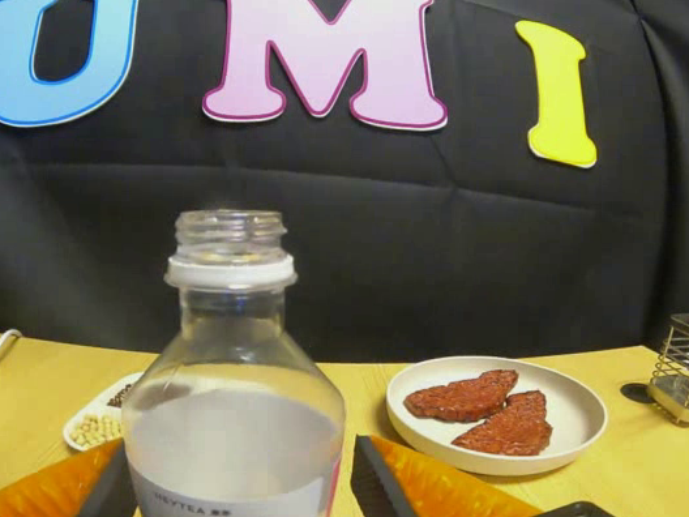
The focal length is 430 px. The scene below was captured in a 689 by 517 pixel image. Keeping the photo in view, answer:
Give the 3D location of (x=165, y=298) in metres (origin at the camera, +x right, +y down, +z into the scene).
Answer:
(-0.238, 0.061, 0.534)

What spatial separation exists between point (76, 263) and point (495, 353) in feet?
2.088

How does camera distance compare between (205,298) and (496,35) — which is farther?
(496,35)

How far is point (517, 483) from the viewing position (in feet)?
0.738

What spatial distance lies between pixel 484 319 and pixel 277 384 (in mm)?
562

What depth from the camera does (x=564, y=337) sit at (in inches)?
25.42

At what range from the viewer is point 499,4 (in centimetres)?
56.5

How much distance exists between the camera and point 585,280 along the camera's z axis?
0.638 meters

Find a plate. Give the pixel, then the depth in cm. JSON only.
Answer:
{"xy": [574, 423], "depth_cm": 29.9}

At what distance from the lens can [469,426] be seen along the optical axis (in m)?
0.300

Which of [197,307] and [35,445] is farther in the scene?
[35,445]

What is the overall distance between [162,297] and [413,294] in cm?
34.2

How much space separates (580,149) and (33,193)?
2.778 ft

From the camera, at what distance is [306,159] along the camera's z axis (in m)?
0.541

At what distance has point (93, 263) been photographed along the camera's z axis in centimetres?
51.2

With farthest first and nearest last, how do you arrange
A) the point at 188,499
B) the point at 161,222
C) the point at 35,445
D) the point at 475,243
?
1. the point at 475,243
2. the point at 161,222
3. the point at 35,445
4. the point at 188,499

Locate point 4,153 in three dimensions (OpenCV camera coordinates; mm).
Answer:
(-490, -189, 468)

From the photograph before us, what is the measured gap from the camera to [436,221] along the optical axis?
0.578m
